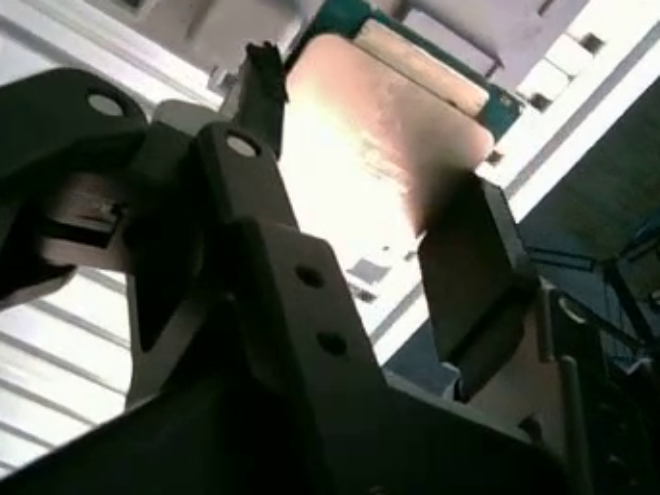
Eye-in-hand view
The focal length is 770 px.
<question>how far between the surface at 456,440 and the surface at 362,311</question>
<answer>0.400 m</answer>
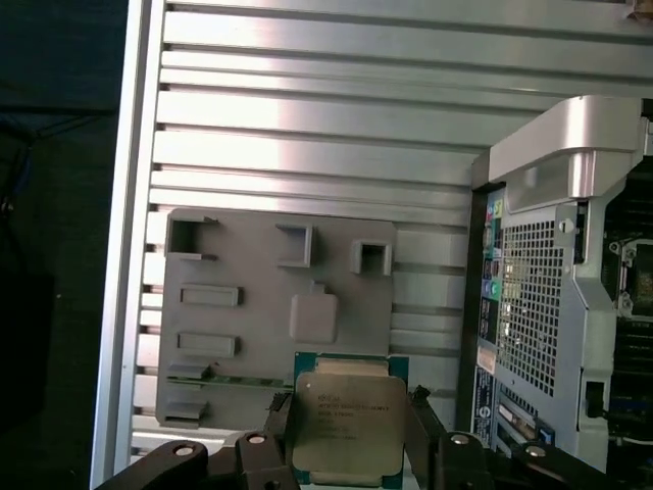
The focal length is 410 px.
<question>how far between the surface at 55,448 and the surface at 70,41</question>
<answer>1.250 m</answer>
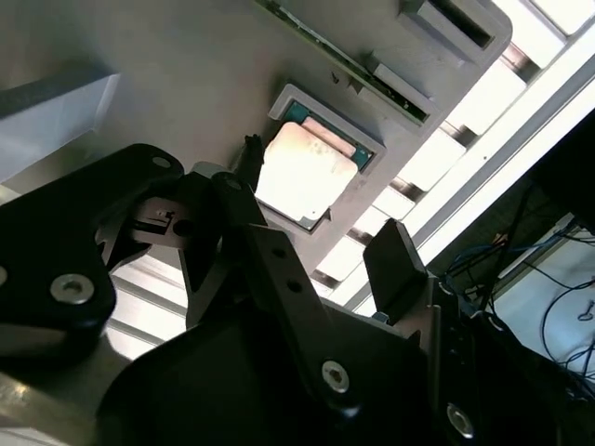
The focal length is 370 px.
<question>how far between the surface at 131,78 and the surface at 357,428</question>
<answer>0.174 m</answer>
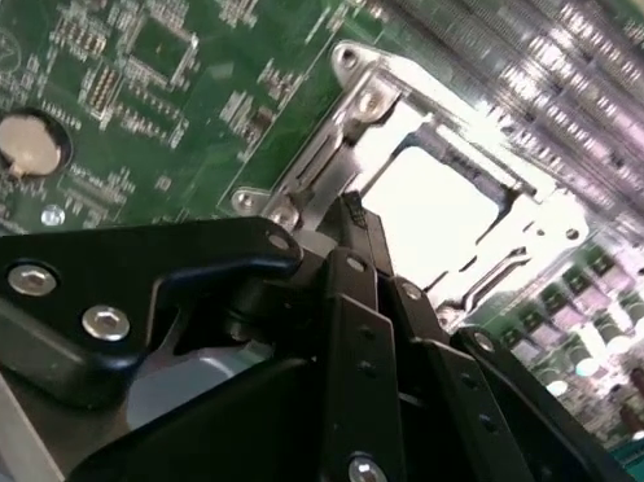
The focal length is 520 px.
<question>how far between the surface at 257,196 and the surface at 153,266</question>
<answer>0.084 m</answer>
